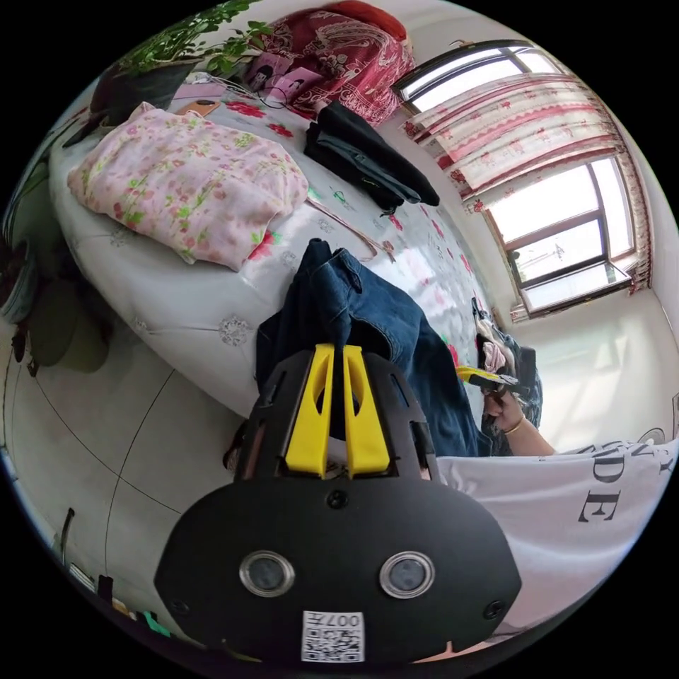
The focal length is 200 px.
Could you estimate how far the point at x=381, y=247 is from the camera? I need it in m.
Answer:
0.604 m
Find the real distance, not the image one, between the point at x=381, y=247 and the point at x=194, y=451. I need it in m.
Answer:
1.358 m
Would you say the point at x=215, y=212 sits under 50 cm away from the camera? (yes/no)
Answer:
Yes
